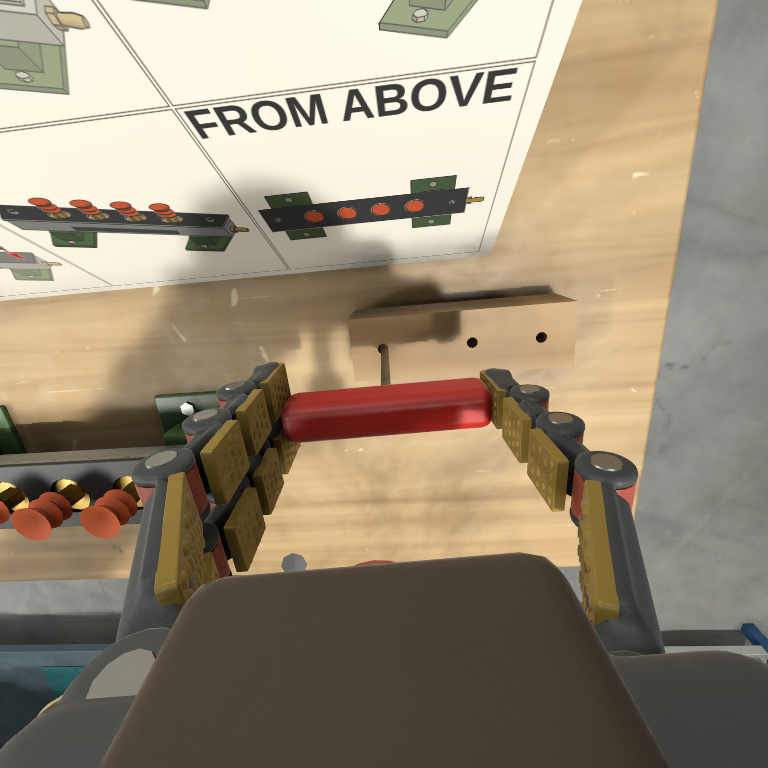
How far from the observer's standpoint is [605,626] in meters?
0.067

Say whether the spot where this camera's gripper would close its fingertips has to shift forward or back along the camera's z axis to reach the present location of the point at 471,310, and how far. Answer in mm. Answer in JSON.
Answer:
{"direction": "forward", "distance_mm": 79}

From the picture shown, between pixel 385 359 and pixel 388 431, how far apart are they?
0.252 ft

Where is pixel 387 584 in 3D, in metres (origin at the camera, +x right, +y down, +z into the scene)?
(0.000, 0.016, 0.030)

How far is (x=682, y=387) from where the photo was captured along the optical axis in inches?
46.44

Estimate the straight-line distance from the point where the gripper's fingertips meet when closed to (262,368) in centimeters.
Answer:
5.7

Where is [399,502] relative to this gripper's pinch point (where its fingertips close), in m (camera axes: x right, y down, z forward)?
(0.013, 0.097, 0.182)

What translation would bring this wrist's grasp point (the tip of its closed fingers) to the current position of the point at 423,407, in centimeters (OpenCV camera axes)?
(1.5, -0.2, -1.2)

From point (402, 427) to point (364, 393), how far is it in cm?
2.2

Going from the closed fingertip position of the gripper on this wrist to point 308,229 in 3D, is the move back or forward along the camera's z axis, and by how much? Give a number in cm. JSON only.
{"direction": "forward", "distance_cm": 5.8}

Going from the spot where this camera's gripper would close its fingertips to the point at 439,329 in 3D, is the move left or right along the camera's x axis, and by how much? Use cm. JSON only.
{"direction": "right", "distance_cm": 3.6}

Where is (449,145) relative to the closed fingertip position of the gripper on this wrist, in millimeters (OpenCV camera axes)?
(28, -117, 1)

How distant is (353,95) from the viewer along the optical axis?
143 mm

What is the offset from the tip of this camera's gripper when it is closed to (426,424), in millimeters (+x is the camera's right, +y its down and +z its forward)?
(17, 5, -9)

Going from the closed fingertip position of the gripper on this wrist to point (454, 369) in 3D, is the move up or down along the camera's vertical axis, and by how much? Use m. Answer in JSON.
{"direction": "up", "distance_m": 0.022}

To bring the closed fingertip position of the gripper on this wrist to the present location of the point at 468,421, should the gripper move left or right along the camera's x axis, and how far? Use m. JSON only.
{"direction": "right", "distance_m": 0.034}

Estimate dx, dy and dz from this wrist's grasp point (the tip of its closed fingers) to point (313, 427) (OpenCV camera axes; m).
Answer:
(-0.031, 0.007, -0.009)

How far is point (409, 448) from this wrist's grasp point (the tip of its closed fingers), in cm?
16.9

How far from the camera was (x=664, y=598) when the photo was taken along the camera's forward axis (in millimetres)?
1469

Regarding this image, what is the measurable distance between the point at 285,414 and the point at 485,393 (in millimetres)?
83
